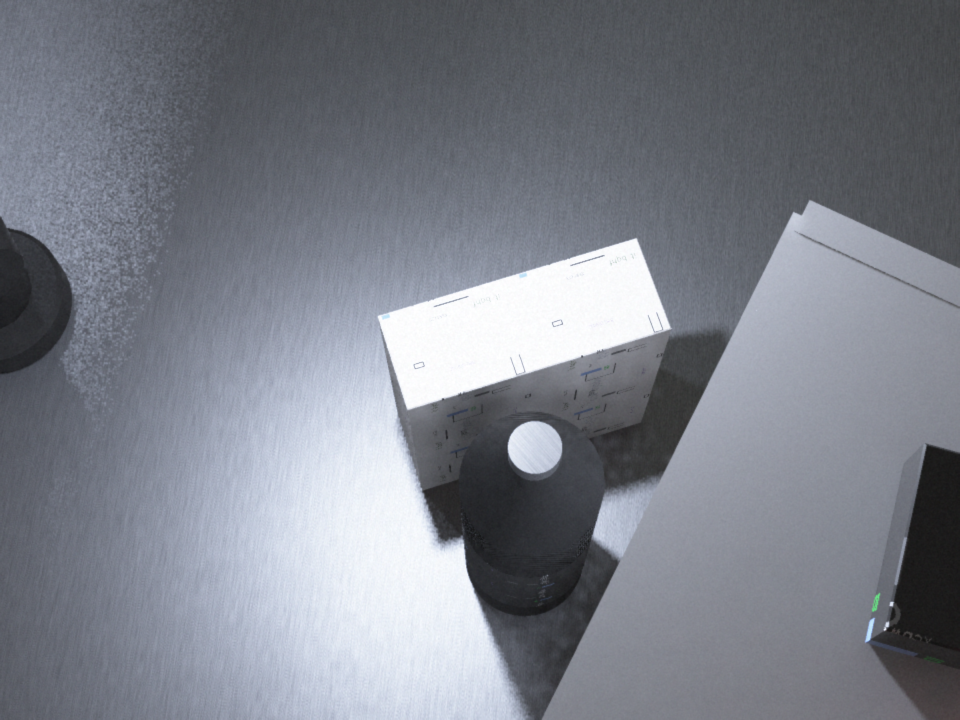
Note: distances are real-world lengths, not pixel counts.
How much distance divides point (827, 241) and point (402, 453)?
0.63 m

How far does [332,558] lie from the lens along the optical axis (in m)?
1.16

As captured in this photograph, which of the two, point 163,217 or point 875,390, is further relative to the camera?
point 163,217

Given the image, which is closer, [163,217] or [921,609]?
[921,609]

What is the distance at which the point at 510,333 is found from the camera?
0.99m

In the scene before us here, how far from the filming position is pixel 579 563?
1.04 metres

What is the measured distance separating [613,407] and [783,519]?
1.856 feet

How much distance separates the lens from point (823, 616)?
54.9 cm

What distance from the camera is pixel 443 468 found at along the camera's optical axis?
113.5 centimetres

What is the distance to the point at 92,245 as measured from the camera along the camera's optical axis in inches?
48.91

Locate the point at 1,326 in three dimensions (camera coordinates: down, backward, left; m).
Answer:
(-0.025, -1.181, 0.362)

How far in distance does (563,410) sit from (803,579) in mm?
542

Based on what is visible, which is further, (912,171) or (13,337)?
(912,171)

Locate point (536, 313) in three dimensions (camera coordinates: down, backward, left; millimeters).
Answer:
(-30, -993, -36)

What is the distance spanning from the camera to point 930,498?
53.2 cm

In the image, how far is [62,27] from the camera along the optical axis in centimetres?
130.5

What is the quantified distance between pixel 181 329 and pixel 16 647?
0.880 feet
